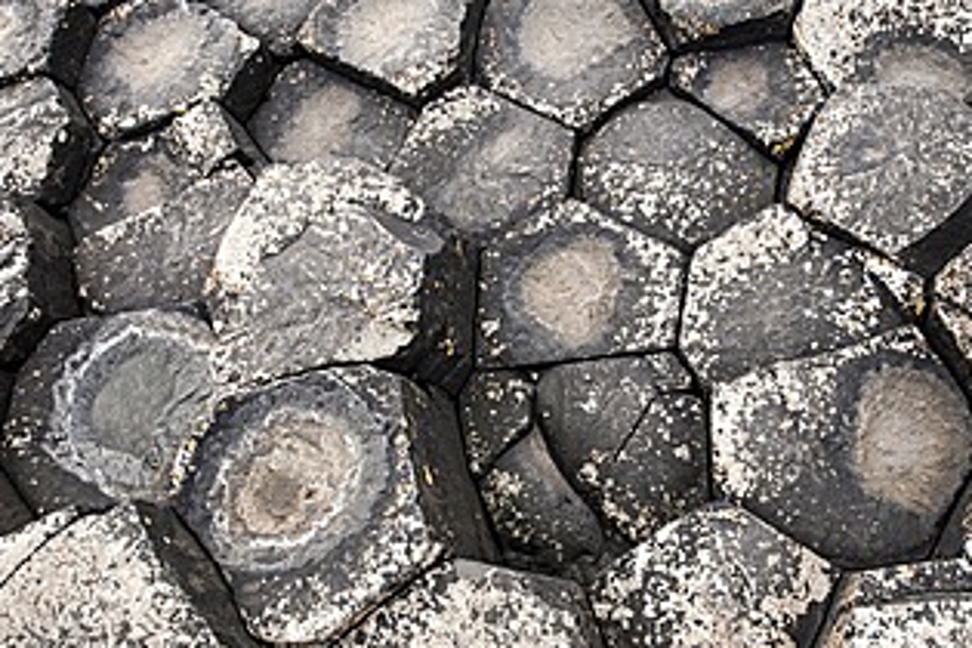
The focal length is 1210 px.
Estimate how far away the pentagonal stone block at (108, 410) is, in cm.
139.6
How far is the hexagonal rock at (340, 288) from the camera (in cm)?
133.6
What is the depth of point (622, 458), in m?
1.365
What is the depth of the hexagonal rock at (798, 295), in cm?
136.1
